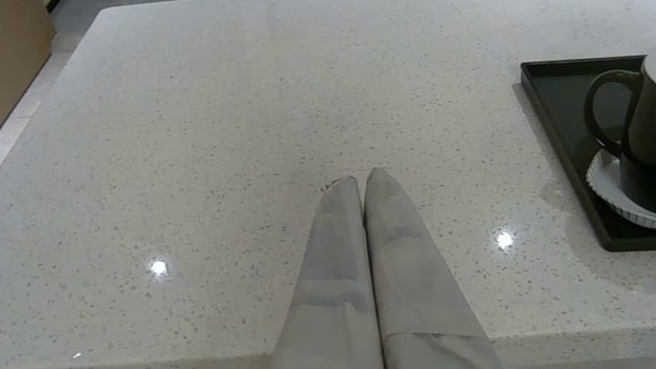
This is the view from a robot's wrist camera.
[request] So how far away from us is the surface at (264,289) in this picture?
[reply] about 39.0 centimetres
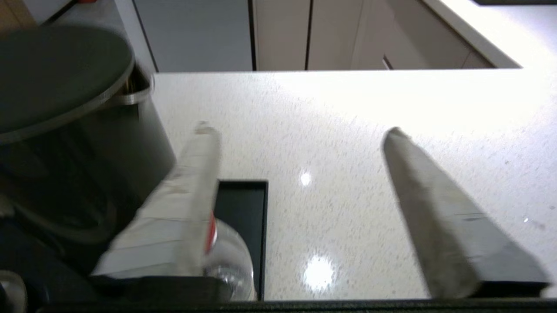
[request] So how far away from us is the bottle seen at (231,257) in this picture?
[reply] about 18.1 centimetres
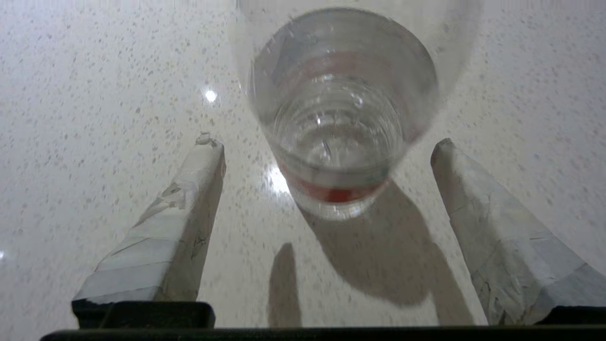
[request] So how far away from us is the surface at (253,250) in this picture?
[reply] about 18.8 centimetres
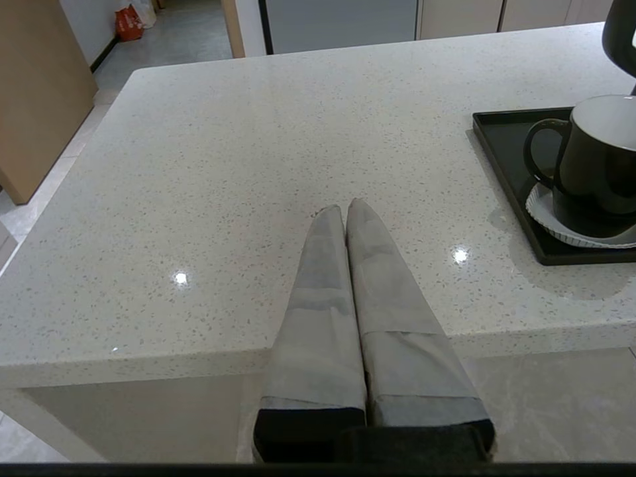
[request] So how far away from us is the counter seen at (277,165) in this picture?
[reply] about 53.8 centimetres
